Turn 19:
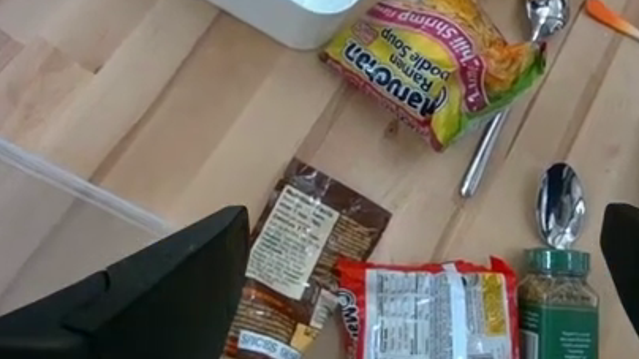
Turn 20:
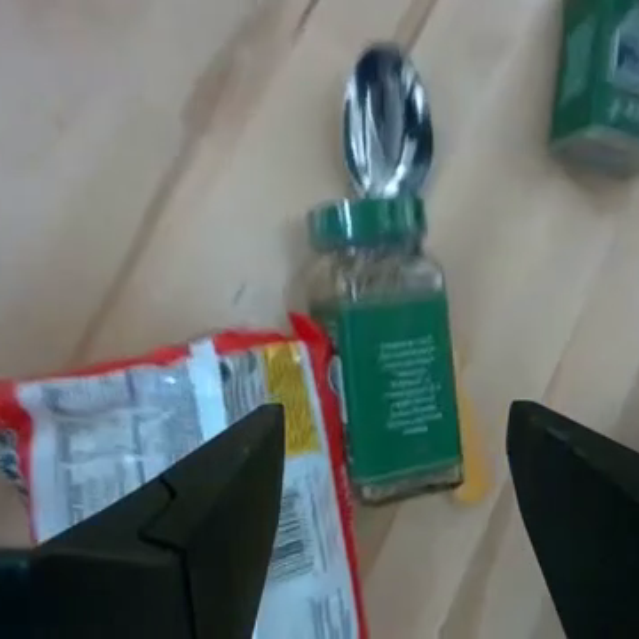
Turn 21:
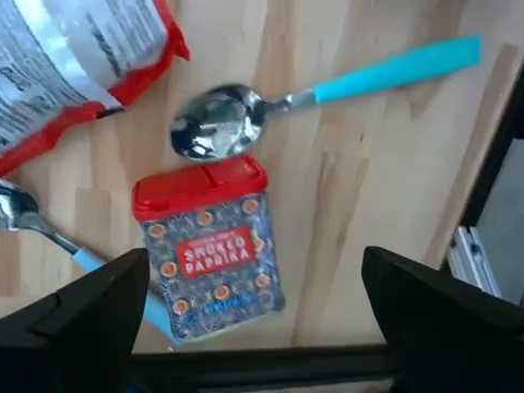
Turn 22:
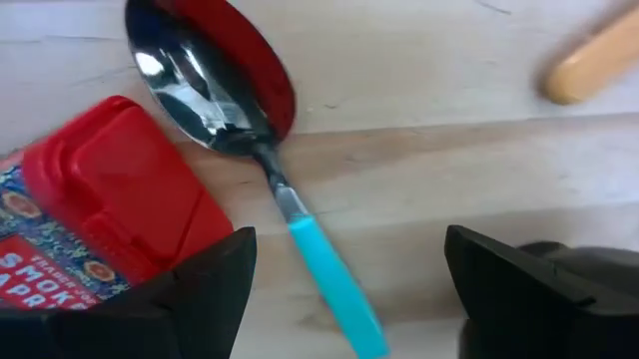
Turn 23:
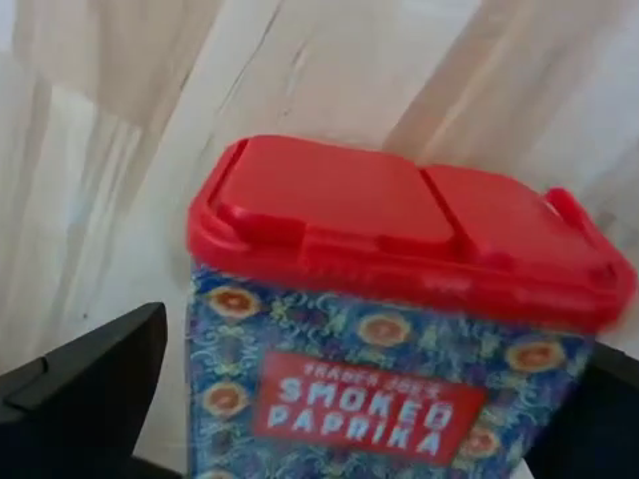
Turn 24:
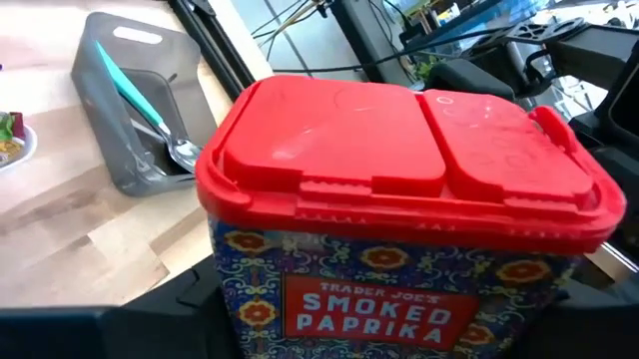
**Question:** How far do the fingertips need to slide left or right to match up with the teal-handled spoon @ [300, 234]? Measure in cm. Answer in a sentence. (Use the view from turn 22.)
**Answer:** The lateral offset of the teal-handled spoon @ [300, 234] from the gripper fingertips is 1.9 cm to the left.

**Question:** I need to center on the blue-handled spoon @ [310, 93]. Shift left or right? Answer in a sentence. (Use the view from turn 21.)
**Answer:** Relative to the end effector, the blue-handled spoon @ [310, 93] falls on the right.

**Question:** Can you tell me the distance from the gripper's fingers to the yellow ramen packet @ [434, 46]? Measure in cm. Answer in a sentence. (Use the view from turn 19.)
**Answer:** From the fingertips, the distance to the yellow ramen packet @ [434, 46] comes to 22.2 cm.

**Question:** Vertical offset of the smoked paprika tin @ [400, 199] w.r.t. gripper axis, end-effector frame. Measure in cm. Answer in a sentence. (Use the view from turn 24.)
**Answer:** In the wrist camera image, the vertical offset of the smoked paprika tin @ [400, 199] from the gripper's pointing line is 3.6 cm up.

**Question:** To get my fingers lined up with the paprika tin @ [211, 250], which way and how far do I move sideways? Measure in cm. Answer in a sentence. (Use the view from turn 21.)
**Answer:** The arm's lateral step to align the jaws with the paprika tin @ [211, 250] is 1.7 cm to the left.

